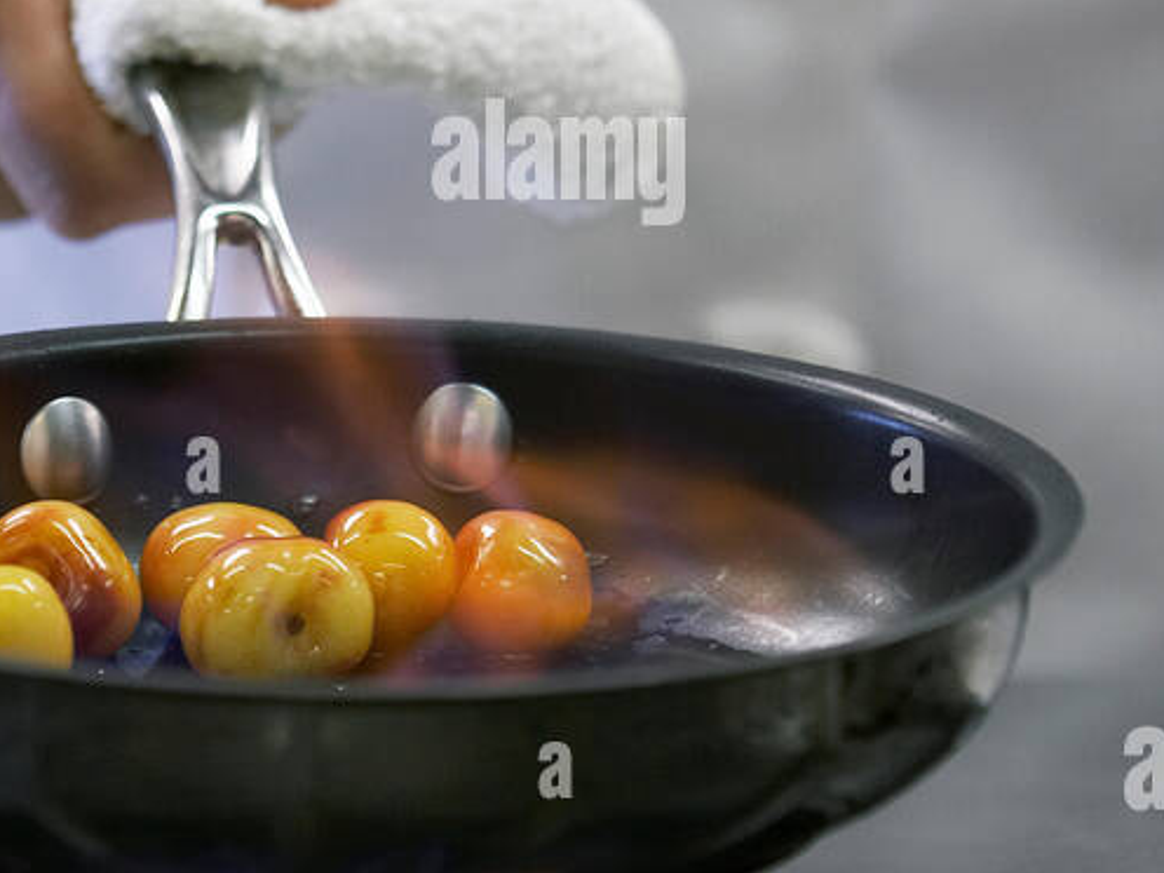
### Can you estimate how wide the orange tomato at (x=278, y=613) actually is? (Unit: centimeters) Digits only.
3.2

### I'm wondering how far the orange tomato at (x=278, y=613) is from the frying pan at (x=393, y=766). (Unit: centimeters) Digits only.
9.3

